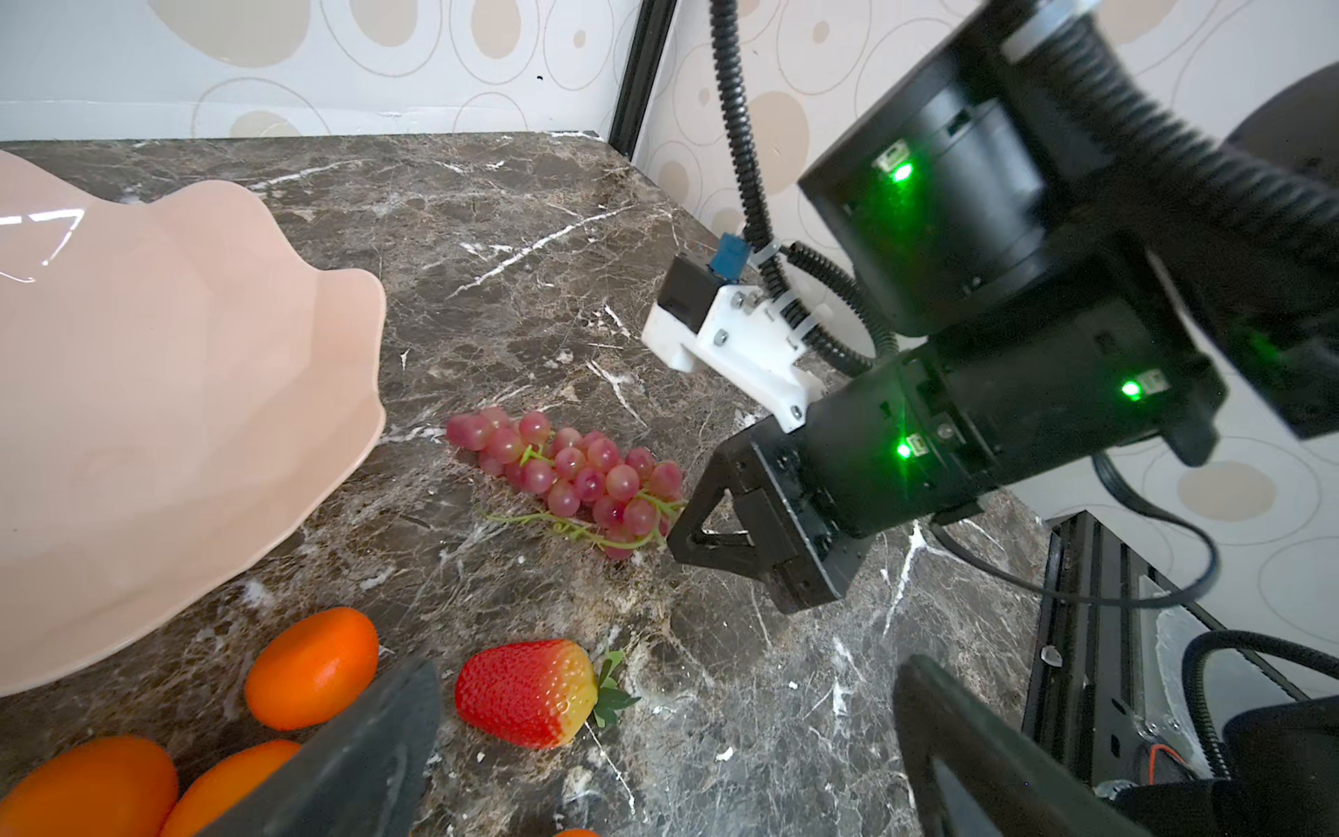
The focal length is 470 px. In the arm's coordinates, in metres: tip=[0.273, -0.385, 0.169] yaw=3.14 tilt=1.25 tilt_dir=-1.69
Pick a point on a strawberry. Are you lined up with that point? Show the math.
Strawberry: pixel (527, 687)
Going straight down, the gripper lands at: (531, 802)
Offset right in the image ≈ -0.013 m
Offset up in the image ≈ 0.033 m
Image right, in the arm's axes = (cos(yaw), sin(yaw)) = (cos(3.14), sin(3.14)) = (-1.000, 0.002)
Image up, in the arm's axes = (-sin(yaw), cos(yaw)) = (-0.002, -1.000)
Move = offset right × image right + offset up × image up = -0.013 × (-1.000, 0.002) + 0.033 × (-0.002, -1.000) = (0.013, -0.033) m
Target = tip + move = (0.273, -0.385) + (0.013, -0.033) = (0.286, -0.418) m
Distance to move = √(0.013² + (-0.033)²) = 0.035 m
Lined up (within 0.02 m)? 0.035 ≥ 0.02, so no
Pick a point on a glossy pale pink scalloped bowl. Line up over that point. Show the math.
Glossy pale pink scalloped bowl: pixel (192, 411)
Going straight down, the gripper lands at: (531, 802)
Offset right in the image ≈ -0.199 m
Offset up in the image ≈ 0.142 m
Image right, in the arm's axes = (cos(yaw), sin(yaw)) = (cos(3.14), sin(3.14)) = (-1.000, 0.002)
Image up, in the arm's axes = (-sin(yaw), cos(yaw)) = (-0.002, -1.000)
Move = offset right × image right + offset up × image up = -0.199 × (-1.000, 0.002) + 0.142 × (-0.002, -1.000) = (0.199, -0.142) m
Target = tip + move = (0.273, -0.385) + (0.199, -0.142) = (0.472, -0.527) m
Distance to move = √(0.199² + (-0.142)²) = 0.244 m
Lined up before the move (within 0.02 m)? 0.244 ≥ 0.02, so no
